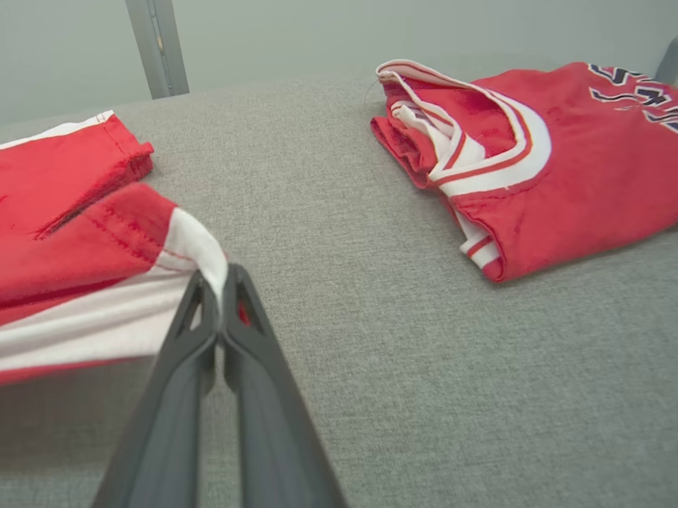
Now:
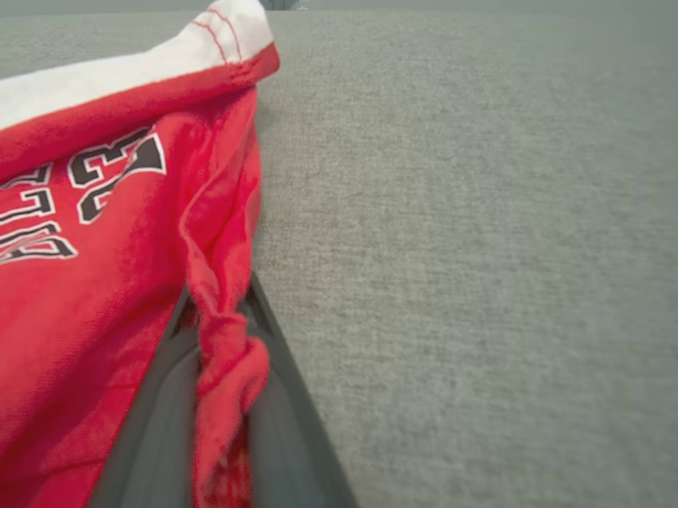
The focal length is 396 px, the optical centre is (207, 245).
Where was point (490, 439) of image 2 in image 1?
[191, 168]
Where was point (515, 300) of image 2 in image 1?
[207, 146]
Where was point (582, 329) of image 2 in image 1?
[223, 147]
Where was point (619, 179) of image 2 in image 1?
[253, 116]
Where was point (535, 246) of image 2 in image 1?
[218, 135]
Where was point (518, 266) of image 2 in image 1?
[211, 140]
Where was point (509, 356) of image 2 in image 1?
[201, 155]
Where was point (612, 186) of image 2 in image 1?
[250, 118]
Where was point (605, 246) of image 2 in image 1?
[239, 131]
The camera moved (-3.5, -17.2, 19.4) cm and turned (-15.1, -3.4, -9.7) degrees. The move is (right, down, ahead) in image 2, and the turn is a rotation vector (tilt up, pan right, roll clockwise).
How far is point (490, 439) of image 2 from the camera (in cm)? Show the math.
Same point in image 1: (191, 168)
Lens distortion: small
Without the rotation = (191, 168) rotated by (15.1, 3.4, 9.7) degrees = (238, 52)
Parallax in y = 52 - 439 = -387 px
Pixels from centre = 52 - 245 = -193 px
Depth = (focal length · move down - pixels from centre · move ahead) / parallax = (396 · (-17.2) - (-193) · 19.4) / (-387) = (-6811.2 - (-3744.2)) / (-387) = -3067 / (-387) = 7.9 cm
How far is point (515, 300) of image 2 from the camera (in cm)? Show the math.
Same point in image 1: (207, 146)
Lens distortion: small
Without the rotation = (207, 146) rotated by (15.1, 3.4, 9.7) degrees = (260, 28)
Parallax in y = 28 - 300 = -272 px
Pixels from centre = 28 - 245 = -217 px
Depth = (focal length · move down - pixels from centre · move ahead) / parallax = (396 · (-17.2) - (-217) · 19.4) / (-272) = (-6811.2 - (-4209.8)) / (-272) = -2601.4 / (-272) = 9.6 cm
